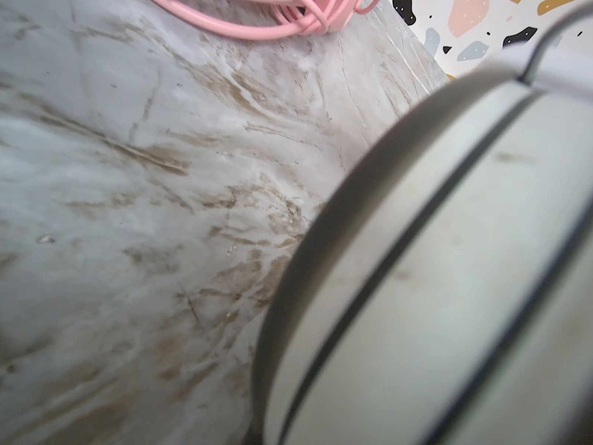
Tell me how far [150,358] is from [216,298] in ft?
0.101

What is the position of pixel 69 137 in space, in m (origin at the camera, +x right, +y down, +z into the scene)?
(-0.088, -0.031, 0.103)

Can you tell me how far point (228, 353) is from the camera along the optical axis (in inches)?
4.24

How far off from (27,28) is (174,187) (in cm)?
7.7

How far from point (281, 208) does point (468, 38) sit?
44.7 centimetres

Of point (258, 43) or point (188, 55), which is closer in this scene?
point (188, 55)

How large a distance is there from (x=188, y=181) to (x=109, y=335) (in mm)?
66

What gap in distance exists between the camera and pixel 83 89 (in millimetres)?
111

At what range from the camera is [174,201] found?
0.116 metres

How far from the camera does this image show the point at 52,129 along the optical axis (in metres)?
0.101

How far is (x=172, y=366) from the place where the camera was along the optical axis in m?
0.096

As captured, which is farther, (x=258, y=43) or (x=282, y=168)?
(x=258, y=43)

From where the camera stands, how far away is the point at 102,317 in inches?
3.56

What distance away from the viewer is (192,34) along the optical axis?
0.150 m

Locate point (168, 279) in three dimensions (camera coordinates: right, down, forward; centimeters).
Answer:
(-5.3, 2.2, 10.5)

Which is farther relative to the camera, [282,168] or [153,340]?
[282,168]

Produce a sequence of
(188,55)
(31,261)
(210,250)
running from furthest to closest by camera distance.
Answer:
(188,55)
(210,250)
(31,261)

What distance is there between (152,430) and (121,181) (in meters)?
0.089

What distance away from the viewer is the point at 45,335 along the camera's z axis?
3.22 inches

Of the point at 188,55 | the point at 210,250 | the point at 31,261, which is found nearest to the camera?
the point at 31,261

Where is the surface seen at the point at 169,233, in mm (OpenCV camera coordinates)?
(-55, 5, 111)

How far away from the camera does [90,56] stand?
11.7 centimetres

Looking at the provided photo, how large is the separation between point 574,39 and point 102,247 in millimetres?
596
